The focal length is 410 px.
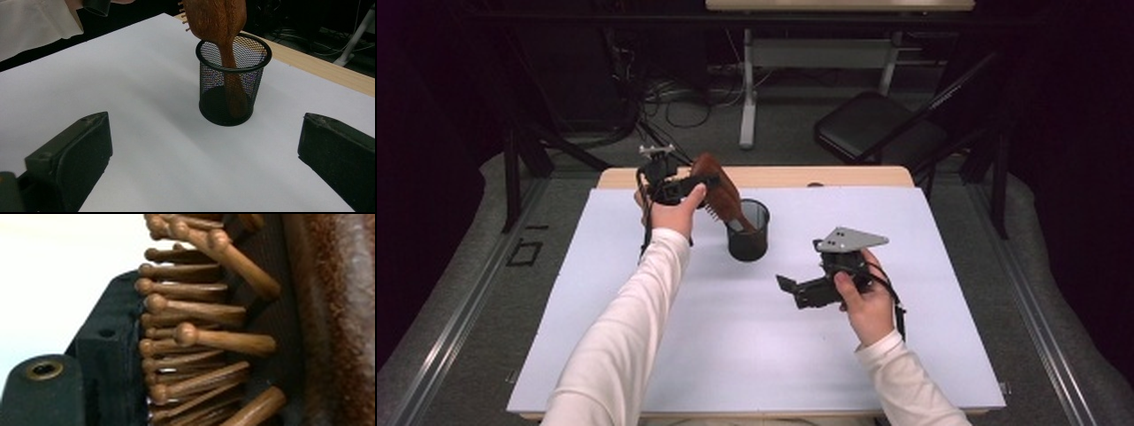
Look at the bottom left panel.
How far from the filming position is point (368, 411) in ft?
0.190

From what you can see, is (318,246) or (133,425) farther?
(133,425)

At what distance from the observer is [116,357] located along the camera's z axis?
0.083m

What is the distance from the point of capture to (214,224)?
9.8 cm

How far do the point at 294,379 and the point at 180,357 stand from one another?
25mm

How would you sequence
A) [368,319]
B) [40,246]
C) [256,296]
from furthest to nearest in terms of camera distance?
[40,246], [256,296], [368,319]

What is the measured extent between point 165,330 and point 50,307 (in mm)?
203

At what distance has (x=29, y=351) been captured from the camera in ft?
0.823

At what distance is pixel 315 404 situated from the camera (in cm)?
6.1

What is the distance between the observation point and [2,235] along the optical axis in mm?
301

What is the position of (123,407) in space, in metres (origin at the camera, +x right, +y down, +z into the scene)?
(-0.013, 0.018, 0.086)

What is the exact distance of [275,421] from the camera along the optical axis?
0.074m

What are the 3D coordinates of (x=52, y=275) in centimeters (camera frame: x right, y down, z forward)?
(-9.1, -3.0, 28.3)

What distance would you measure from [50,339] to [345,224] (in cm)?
22.7

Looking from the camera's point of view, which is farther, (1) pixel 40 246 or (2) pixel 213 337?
(1) pixel 40 246

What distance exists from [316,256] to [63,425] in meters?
0.047

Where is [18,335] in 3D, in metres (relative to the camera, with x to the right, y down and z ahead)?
(-0.100, 0.009, 0.252)

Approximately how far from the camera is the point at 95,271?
11.88 inches

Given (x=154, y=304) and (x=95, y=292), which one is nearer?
(x=154, y=304)

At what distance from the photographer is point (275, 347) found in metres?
0.073

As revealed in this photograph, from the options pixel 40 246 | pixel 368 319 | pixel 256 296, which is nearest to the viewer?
pixel 368 319

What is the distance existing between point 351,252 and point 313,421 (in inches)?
1.04
